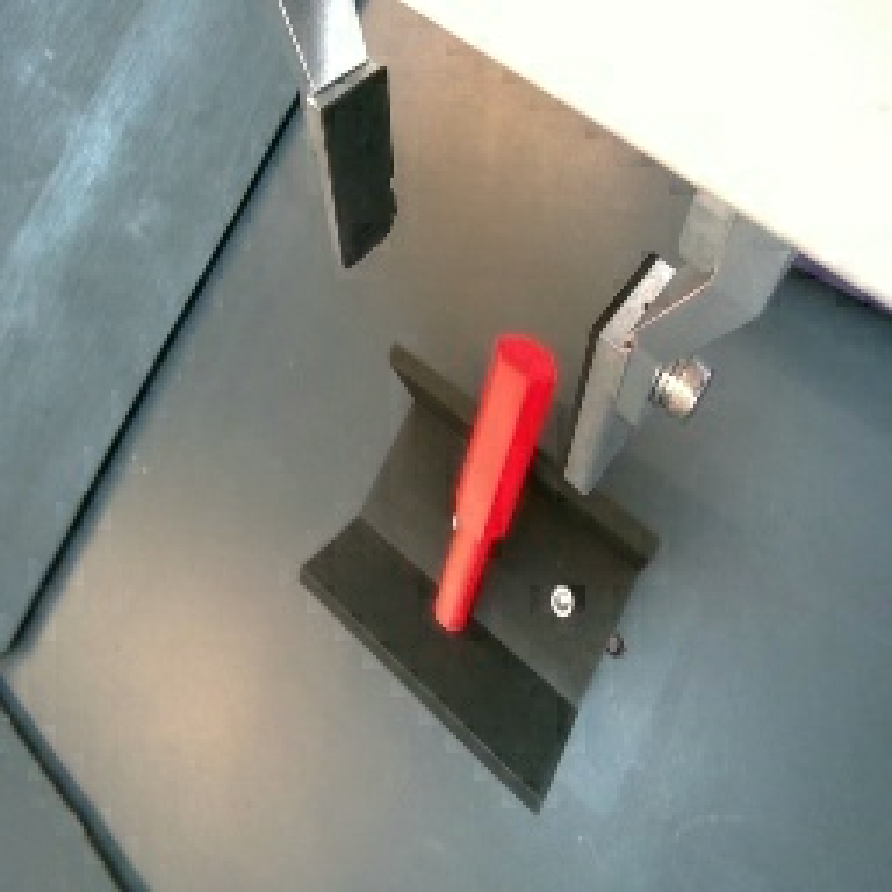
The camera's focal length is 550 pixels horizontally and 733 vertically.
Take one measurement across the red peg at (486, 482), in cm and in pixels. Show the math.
Physical size: about 2.1 cm
Opposite edges: (460, 476), (517, 491)
Size in the image = sqrt((517 - 460)^2 + (491 - 476)^2) = 59 px
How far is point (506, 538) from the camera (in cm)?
24.5
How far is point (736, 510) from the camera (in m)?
0.231
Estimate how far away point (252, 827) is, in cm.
25.5
